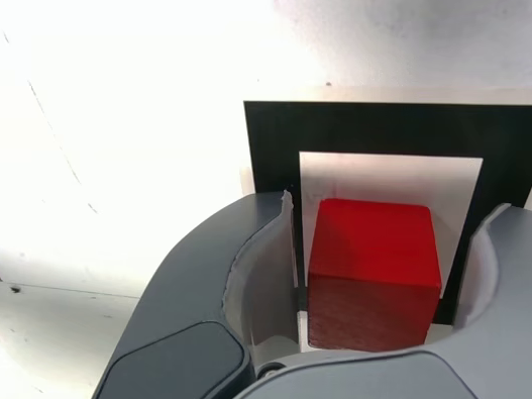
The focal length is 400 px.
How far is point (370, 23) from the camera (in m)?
0.109
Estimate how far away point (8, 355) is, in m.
0.289
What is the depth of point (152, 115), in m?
0.139
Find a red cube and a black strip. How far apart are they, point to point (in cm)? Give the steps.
Red cube: pixel (374, 274), depth ≈ 11.8 cm
Black strip: pixel (510, 135), depth ≈ 12.2 cm
Difference in the image plane ≈ 6.1 cm
Depth difference = 12.2 - 11.8 = 0.4 cm
Distance = sqrt(difference in the image plane^2 + depth difference^2) = sqrt(6.1^2 + 0.4^2) = 6.1 cm
